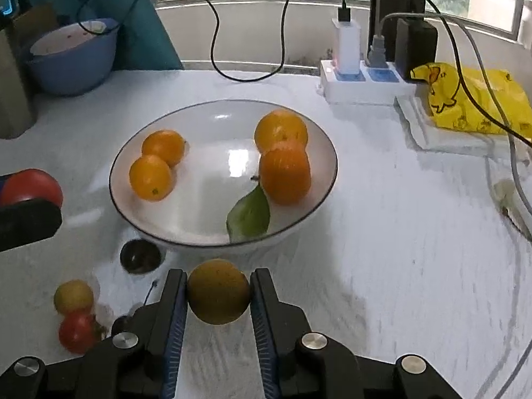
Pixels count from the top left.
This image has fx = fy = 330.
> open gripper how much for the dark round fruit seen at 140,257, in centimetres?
3.0 centimetres.
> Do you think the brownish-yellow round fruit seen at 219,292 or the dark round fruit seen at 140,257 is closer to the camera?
The brownish-yellow round fruit.
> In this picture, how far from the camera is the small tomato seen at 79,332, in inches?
6.7 inches.
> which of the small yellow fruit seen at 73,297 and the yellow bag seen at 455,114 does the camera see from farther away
The yellow bag.
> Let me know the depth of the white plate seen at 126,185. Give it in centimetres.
25.7 centimetres.
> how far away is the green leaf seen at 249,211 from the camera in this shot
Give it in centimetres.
22.8 centimetres.
